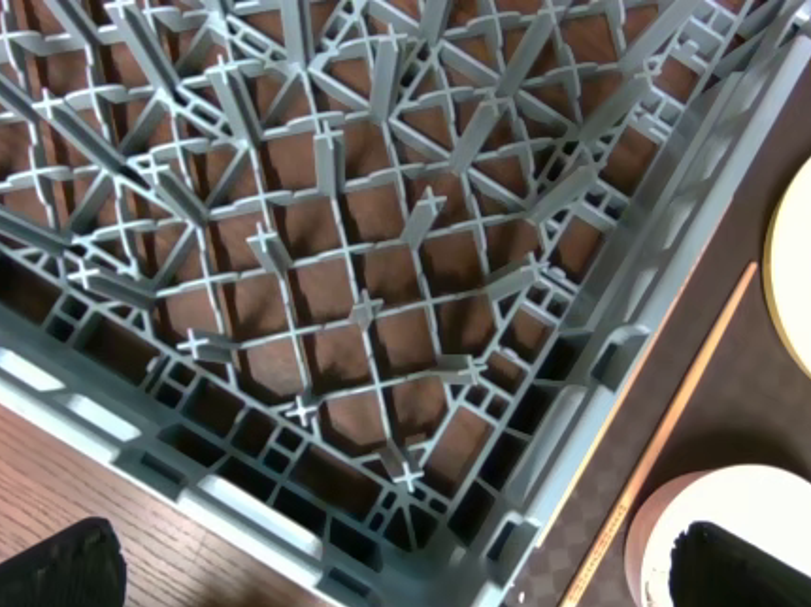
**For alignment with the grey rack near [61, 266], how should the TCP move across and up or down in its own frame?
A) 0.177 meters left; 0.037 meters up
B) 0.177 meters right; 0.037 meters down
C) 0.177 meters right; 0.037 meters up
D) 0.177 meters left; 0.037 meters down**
D

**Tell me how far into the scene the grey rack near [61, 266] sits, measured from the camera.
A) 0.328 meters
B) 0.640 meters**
A

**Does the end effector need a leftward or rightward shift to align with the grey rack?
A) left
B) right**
A

